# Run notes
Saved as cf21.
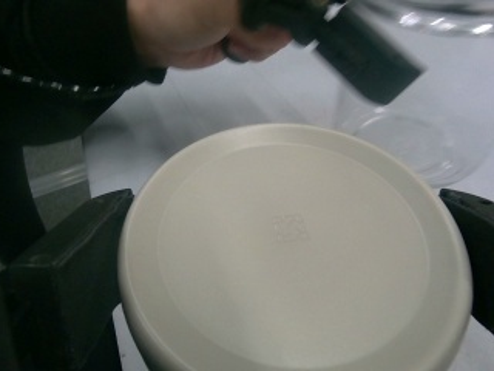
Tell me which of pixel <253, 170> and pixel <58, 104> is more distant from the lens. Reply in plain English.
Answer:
Of pixel <253, 170> and pixel <58, 104>, the camera is farther from pixel <58, 104>.
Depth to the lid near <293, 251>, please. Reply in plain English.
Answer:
Relative to the camera, the lid near <293, 251> sits at a depth of 74 mm.
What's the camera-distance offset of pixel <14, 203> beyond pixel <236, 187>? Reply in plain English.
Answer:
In this image, pixel <14, 203> is behind pixel <236, 187> by roughly 332 mm.
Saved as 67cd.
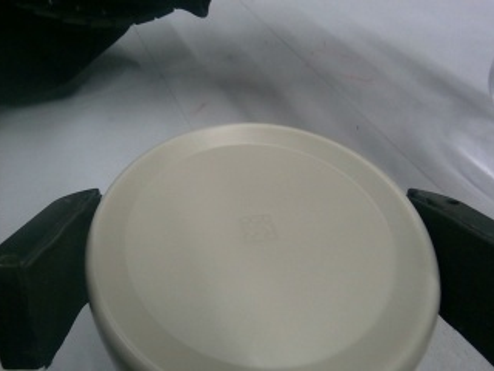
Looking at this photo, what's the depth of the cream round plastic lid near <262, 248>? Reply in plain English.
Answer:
Measured from the camera, the cream round plastic lid near <262, 248> is 74 mm away.
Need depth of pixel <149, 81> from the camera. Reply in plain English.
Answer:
The depth of pixel <149, 81> is 215 mm.
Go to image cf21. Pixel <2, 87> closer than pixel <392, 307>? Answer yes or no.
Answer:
No.
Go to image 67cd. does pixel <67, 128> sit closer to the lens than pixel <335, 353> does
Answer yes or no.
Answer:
No.
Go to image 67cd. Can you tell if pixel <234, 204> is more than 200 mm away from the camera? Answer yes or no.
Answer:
No.
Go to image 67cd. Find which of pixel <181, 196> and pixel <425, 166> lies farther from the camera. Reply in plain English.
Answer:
Of pixel <181, 196> and pixel <425, 166>, the camera is farther from pixel <425, 166>.
